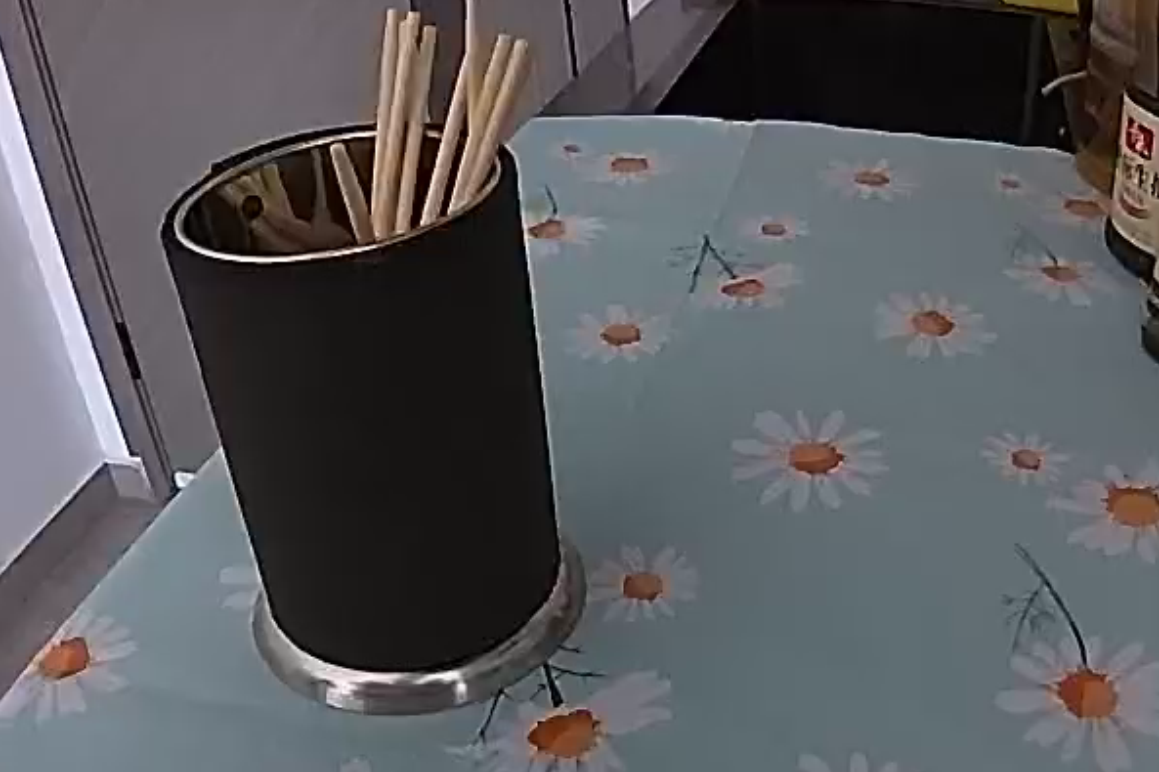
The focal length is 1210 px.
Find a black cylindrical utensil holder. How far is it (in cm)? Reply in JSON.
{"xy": [372, 386], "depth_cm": 33.2}
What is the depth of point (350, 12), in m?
1.38
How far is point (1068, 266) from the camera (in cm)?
56.2
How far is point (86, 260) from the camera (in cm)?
181.9
